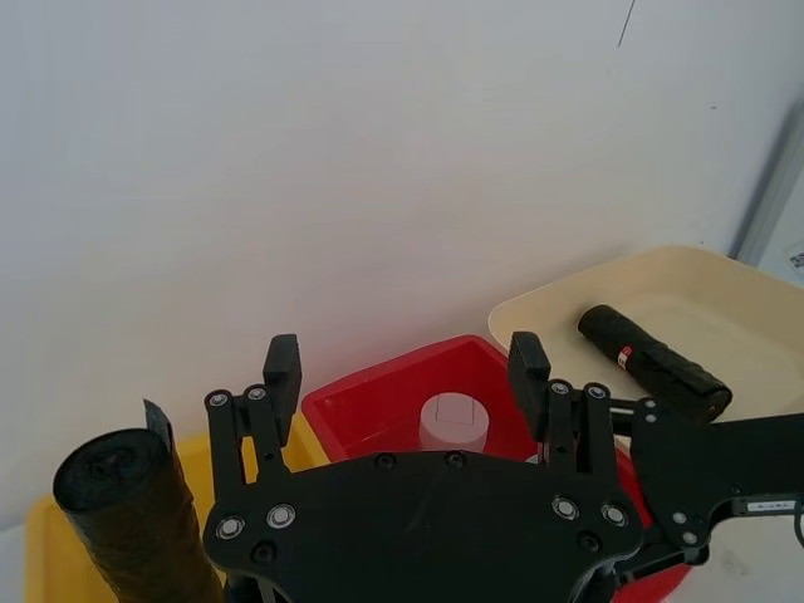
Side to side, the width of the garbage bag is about 2.0 in.
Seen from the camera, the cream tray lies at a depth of 24.5 in.
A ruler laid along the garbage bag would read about 6.9 in.
